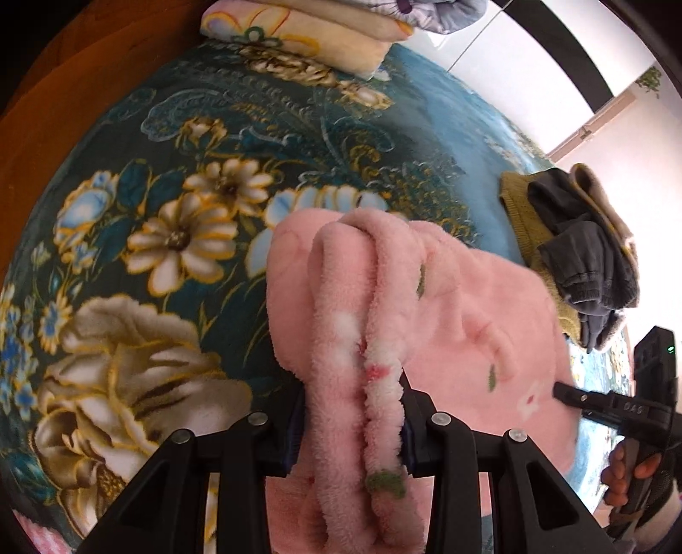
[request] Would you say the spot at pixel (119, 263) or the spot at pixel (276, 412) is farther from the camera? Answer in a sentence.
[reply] Of the spot at pixel (119, 263) and the spot at pixel (276, 412), the more remote from the camera is the spot at pixel (119, 263).
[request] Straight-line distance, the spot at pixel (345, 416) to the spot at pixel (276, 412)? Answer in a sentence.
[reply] As the crow flies, the spot at pixel (345, 416) to the spot at pixel (276, 412) is 0.025 m.
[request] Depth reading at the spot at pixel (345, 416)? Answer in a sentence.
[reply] From where the picture was taken, the spot at pixel (345, 416) is about 0.088 m away.
